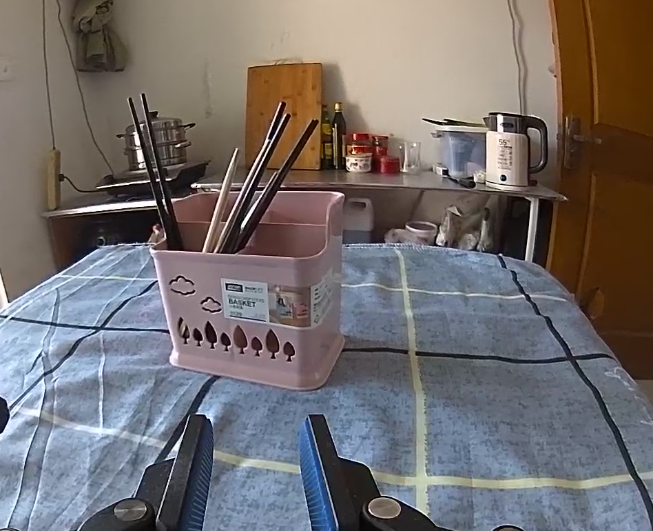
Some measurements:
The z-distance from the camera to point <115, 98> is 1.65 m.
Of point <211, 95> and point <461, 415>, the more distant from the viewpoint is point <211, 95>.
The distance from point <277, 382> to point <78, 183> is 1.61 m.
